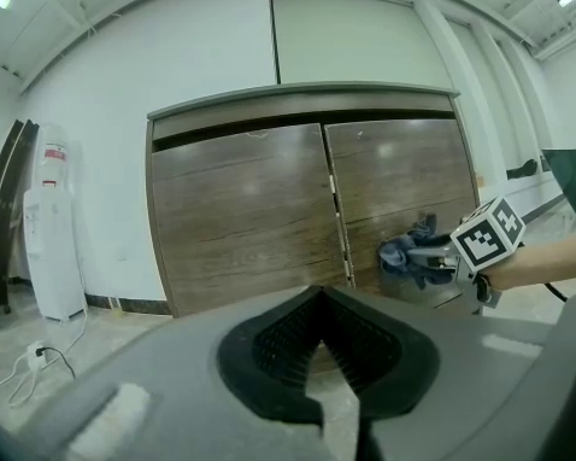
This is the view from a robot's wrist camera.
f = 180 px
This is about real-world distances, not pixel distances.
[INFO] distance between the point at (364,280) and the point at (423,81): 1.614 m
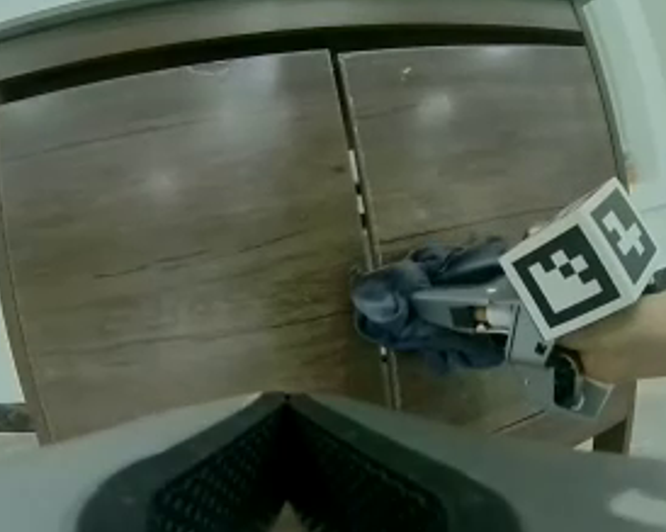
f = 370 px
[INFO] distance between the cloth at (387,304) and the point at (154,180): 0.251 m
